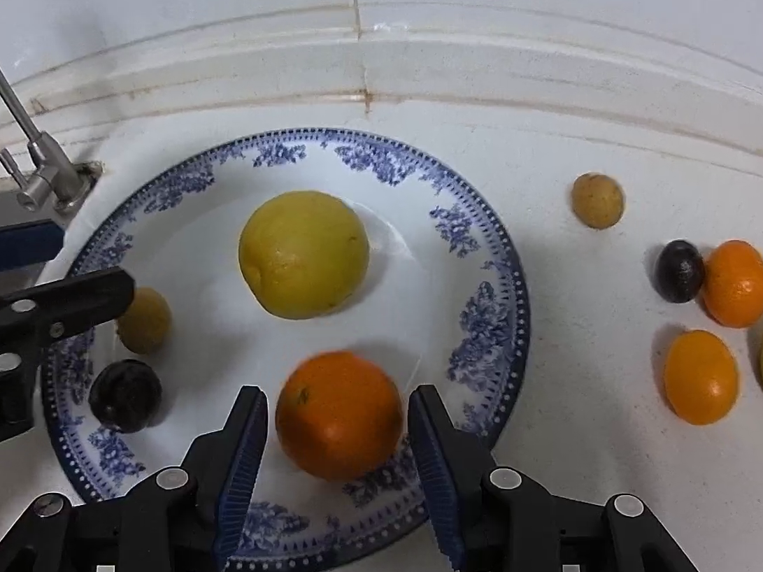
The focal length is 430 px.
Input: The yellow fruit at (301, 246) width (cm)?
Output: 4.7 centimeters
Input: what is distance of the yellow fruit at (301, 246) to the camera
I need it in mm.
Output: 146 millimeters
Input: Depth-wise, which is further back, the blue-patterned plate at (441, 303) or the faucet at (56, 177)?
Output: The faucet
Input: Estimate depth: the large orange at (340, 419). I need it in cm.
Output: 10.4 centimeters
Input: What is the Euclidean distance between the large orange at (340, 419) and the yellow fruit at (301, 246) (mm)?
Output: 64 millimeters
